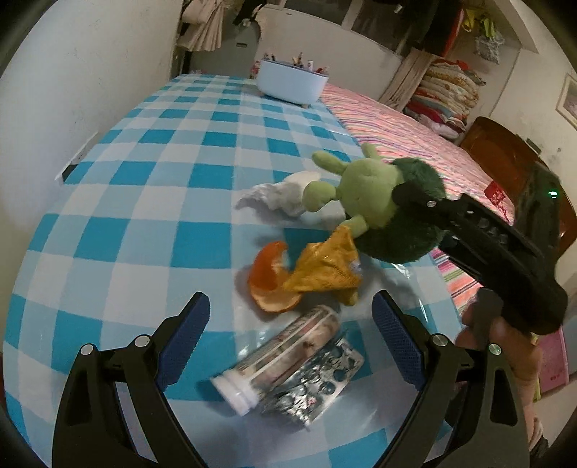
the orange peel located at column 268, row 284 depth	166 millimeters
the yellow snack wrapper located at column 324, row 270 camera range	164 millimeters
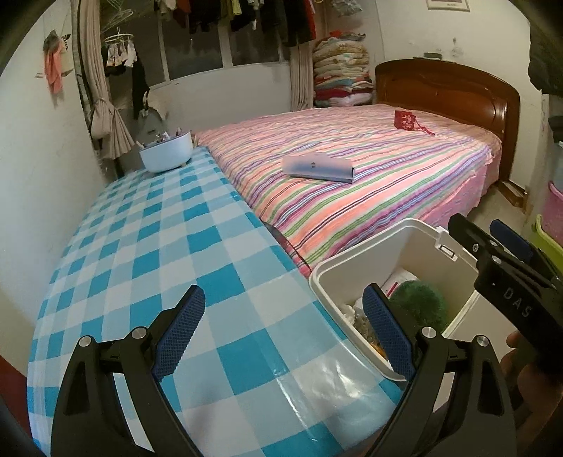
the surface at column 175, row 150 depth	674 millimeters
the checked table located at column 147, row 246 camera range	352 millimeters
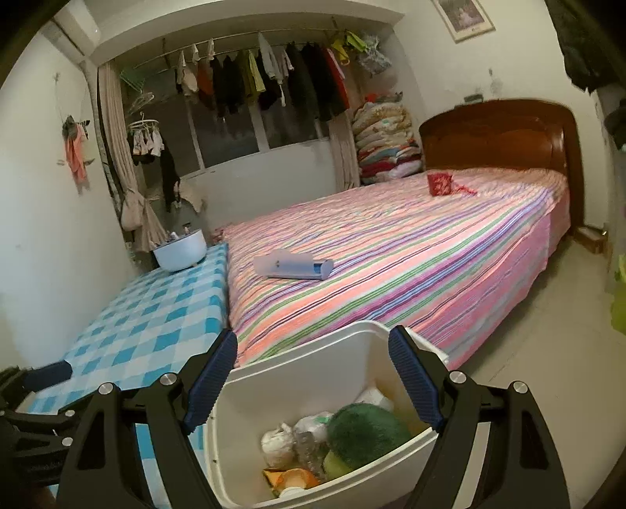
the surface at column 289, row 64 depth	1803 millimeters
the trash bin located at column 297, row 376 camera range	266 millimeters
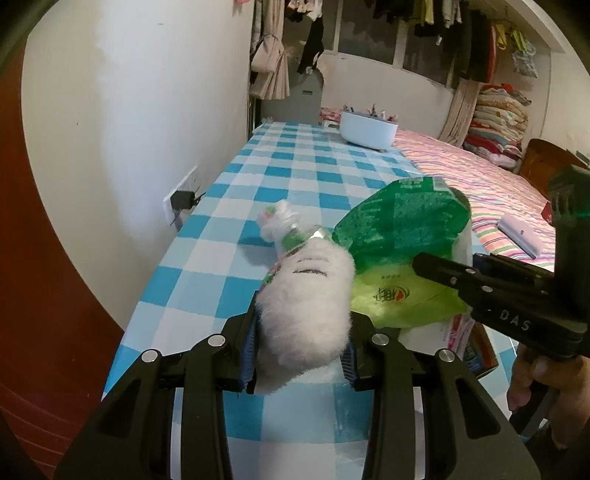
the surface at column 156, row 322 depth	185 millimeters
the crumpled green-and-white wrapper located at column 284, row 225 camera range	237 millimeters
